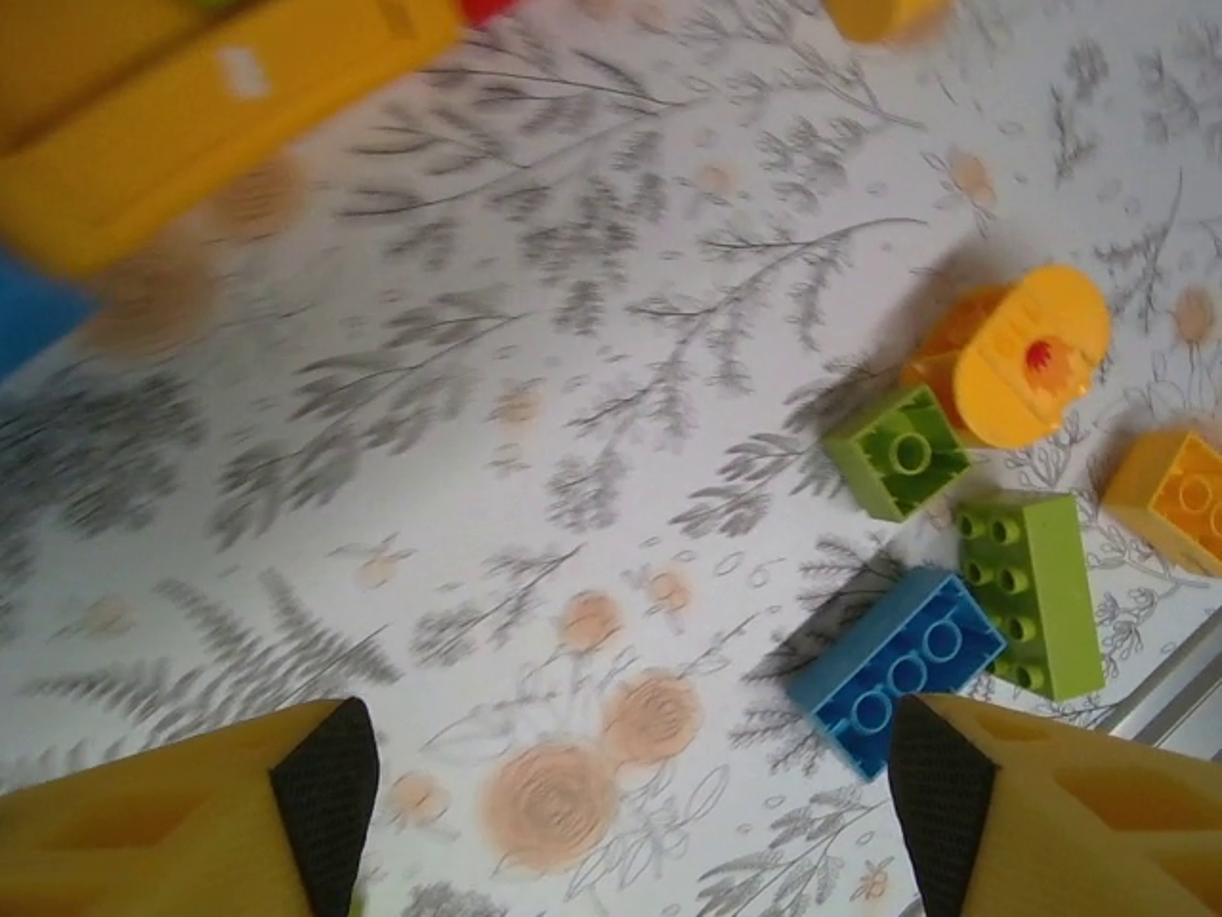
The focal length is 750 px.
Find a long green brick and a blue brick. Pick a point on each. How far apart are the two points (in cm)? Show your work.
Long green brick: pixel (1032, 593), depth ≈ 23.0 cm
Blue brick: pixel (898, 669), depth ≈ 23.6 cm
Gap in the image plane ≈ 4.7 cm
Depth gap = 23.6 - 23.0 = 0.6 cm
Straight-line distance = √(gap in the image plane² + depth gap²) = √(4.7² + 0.6²) = 4.7 cm
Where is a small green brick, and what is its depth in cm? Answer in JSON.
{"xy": [898, 449], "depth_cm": 23.9}
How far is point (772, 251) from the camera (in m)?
0.243
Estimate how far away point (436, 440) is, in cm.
22.2
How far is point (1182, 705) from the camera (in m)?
0.278
